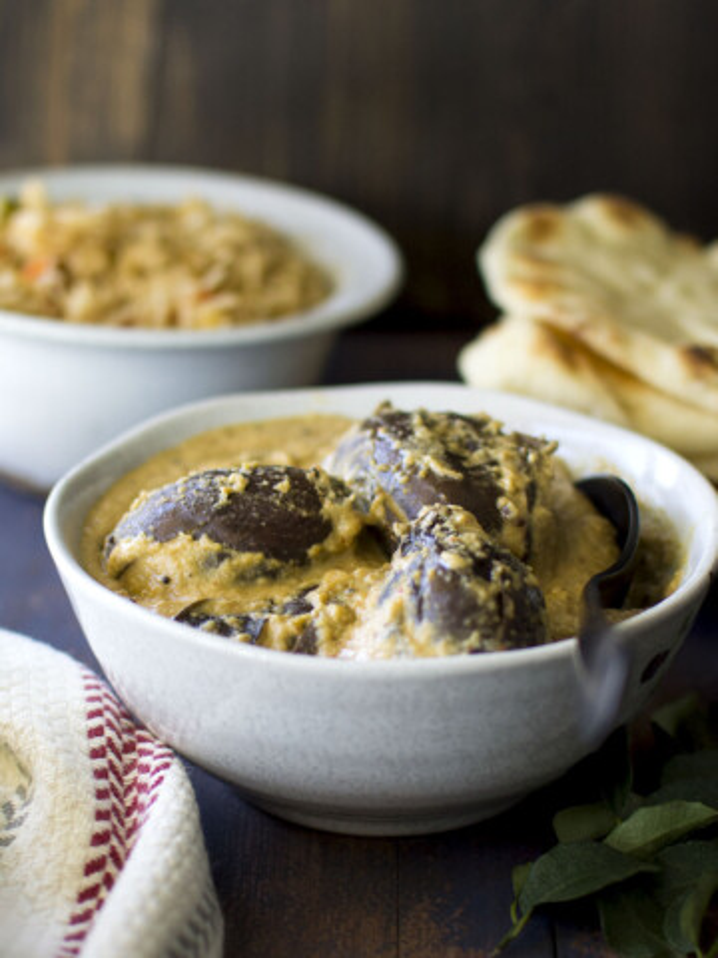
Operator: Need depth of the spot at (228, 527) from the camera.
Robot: 48 cm.
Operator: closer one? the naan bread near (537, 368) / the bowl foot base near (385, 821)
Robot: The bowl foot base, I think.
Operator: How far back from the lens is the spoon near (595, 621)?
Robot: Looks like 44 cm.
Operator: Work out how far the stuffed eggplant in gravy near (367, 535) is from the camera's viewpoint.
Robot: 51 cm from the camera.
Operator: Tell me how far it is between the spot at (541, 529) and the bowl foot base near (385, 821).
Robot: Close to 9 cm.
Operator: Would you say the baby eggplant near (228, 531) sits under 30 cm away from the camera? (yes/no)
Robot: No.
